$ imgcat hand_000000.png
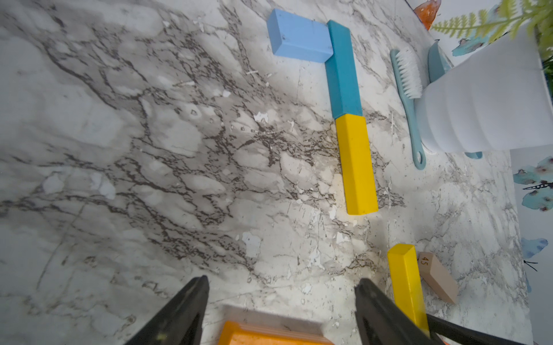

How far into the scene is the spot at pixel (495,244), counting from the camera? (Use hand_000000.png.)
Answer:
~396 mm
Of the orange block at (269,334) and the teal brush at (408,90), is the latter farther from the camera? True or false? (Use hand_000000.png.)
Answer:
True
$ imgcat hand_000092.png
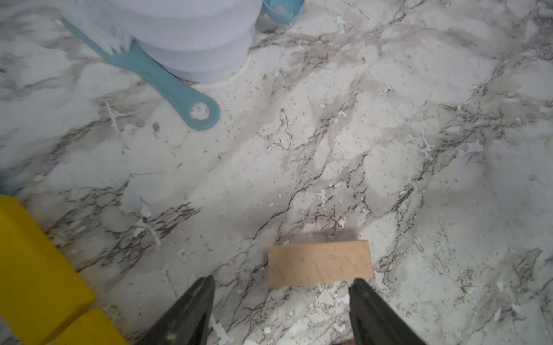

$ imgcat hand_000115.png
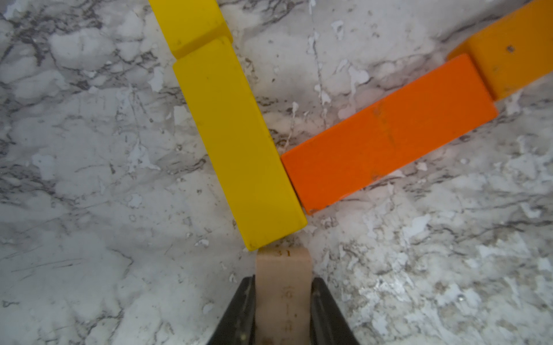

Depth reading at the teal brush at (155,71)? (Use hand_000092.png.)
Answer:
~167 mm
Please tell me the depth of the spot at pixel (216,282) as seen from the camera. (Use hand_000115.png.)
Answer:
~106 mm
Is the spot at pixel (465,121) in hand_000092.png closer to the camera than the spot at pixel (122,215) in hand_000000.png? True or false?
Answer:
False
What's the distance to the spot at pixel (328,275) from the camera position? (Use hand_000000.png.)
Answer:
~167 mm
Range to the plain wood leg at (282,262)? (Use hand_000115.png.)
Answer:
~86 mm
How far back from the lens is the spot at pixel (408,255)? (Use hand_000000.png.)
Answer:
~158 mm
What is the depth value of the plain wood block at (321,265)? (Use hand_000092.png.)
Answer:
~138 mm
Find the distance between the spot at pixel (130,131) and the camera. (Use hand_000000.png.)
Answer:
~109 mm
